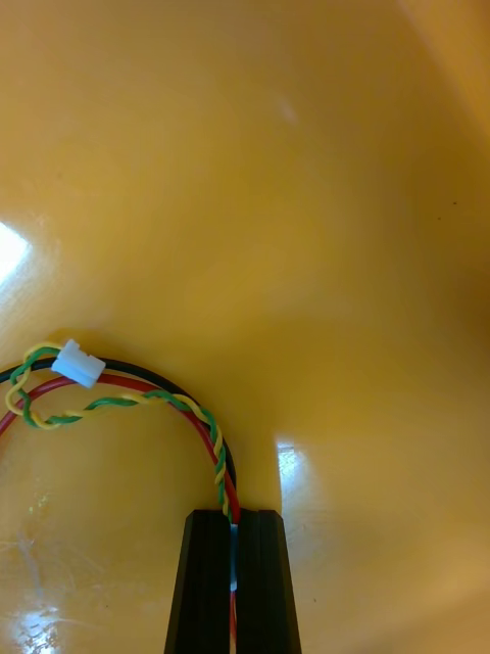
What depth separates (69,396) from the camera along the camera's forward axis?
0.085m

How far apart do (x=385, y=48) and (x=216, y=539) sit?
9.9 cm

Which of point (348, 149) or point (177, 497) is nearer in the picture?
point (348, 149)

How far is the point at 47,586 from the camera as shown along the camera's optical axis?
0.109 metres

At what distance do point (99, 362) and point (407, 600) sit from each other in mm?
110

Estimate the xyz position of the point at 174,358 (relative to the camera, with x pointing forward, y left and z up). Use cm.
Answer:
(8.2, 1.3, -0.6)

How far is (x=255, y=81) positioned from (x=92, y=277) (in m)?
0.044

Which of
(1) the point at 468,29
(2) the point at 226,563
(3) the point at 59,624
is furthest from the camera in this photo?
(3) the point at 59,624

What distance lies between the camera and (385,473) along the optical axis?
9.5 centimetres

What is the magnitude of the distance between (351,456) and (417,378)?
0.024m

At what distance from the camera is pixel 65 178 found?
68 millimetres

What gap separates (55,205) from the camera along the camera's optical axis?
0.229 feet

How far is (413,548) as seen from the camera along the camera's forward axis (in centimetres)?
10.5

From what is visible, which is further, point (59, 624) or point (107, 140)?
point (59, 624)

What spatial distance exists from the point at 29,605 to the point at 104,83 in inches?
5.20

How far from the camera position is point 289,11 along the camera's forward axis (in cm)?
5.9

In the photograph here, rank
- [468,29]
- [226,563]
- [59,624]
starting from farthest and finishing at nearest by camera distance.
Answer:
[59,624] > [226,563] > [468,29]

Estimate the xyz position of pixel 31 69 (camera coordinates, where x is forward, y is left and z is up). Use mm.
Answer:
(61, 32, 40)

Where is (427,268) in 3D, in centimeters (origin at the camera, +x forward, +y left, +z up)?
(7.5, -3.6, 1.1)

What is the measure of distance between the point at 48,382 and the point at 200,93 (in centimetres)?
6.1

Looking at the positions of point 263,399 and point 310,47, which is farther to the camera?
point 263,399

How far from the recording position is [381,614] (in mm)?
116

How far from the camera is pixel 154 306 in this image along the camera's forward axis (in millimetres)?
77
